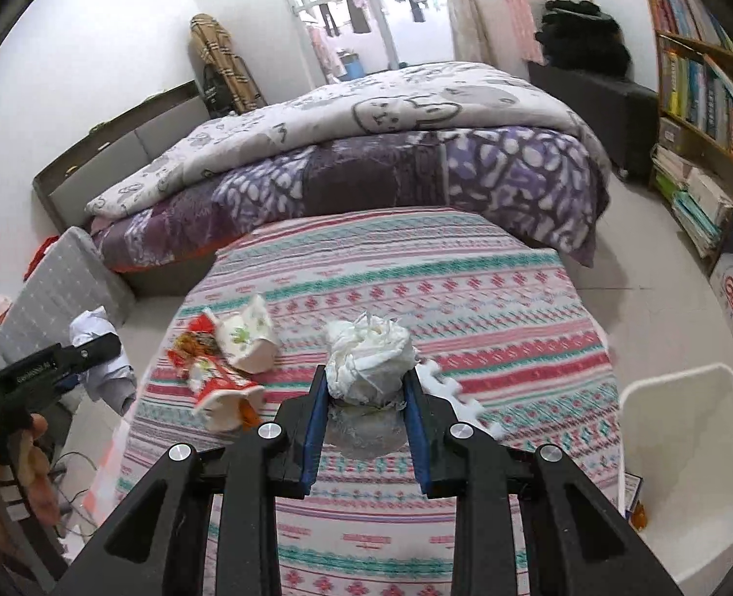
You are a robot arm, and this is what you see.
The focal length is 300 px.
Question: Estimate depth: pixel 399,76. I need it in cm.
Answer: Approximately 106.9 cm.

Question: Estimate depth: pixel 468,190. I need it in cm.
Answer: Approximately 45.4 cm.

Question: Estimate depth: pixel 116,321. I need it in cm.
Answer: Approximately 104.0 cm.

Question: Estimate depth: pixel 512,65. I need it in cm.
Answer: Approximately 155.8 cm.

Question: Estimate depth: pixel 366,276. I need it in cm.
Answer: Approximately 37.2 cm.

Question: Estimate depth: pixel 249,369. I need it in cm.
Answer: Approximately 31.6 cm.

